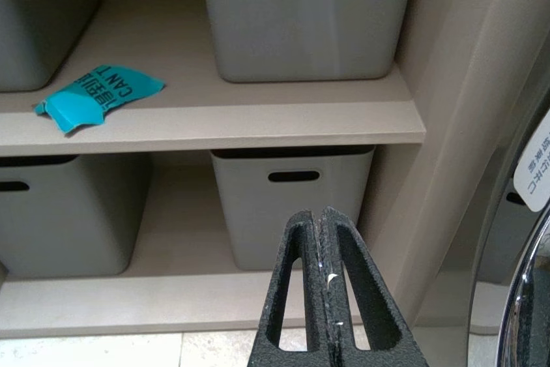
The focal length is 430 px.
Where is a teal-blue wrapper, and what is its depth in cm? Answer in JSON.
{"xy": [112, 85], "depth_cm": 51.4}
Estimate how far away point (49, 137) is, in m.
0.48
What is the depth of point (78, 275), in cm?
81.8
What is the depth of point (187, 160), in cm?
103.3
